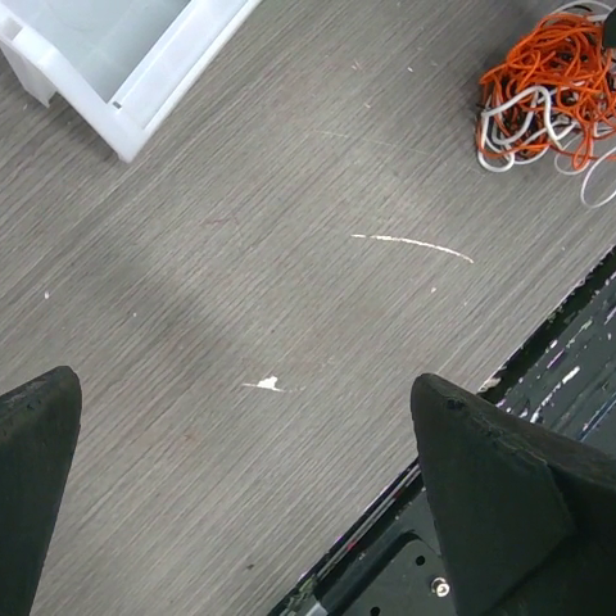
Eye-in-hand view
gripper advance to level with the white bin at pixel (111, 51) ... 0.200 m
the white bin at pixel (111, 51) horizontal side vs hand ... left
